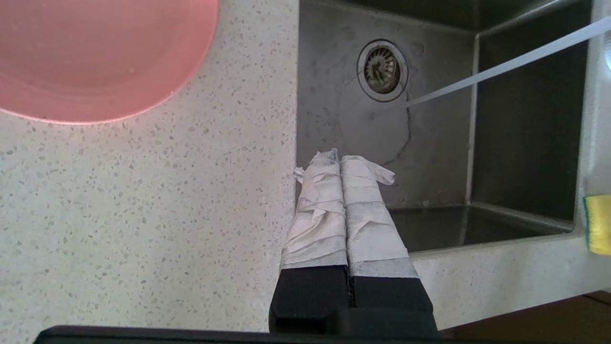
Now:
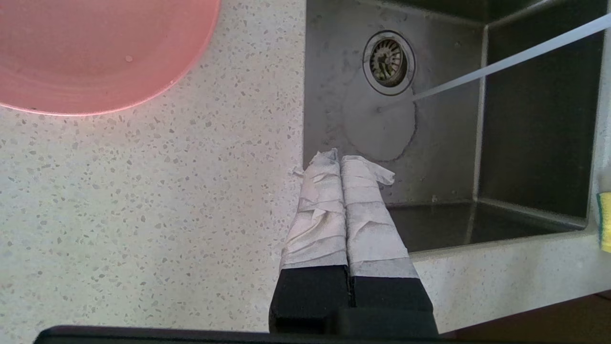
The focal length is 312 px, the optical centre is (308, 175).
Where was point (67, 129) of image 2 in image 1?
[74, 136]
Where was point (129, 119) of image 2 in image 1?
[132, 127]
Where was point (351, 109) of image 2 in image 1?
[345, 115]
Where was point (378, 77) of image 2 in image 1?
[372, 84]
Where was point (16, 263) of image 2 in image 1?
[25, 262]
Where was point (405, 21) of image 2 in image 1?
[399, 30]
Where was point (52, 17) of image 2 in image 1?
[62, 33]
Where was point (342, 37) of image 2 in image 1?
[336, 46]
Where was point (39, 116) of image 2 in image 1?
[48, 124]
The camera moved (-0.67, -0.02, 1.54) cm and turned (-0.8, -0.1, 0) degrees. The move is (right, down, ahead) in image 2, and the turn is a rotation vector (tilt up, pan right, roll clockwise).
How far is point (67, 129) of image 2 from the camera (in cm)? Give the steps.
In image 1: (74, 136)
Lens distortion: small
Without the rotation = (74, 136) rotated by (0.8, 0.1, 0) degrees = (74, 132)
Disparity in x = 74 − 67 = 7 px, too small to triangulate
Depth ≈ 21.7 cm
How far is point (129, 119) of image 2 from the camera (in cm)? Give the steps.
In image 1: (132, 127)
Lens distortion: small
Without the rotation = (132, 127) rotated by (0.8, 0.1, 0) degrees = (132, 123)
Disparity in y = 123 − 119 = 4 px, too small to triangulate
Depth ≈ 23.1 cm
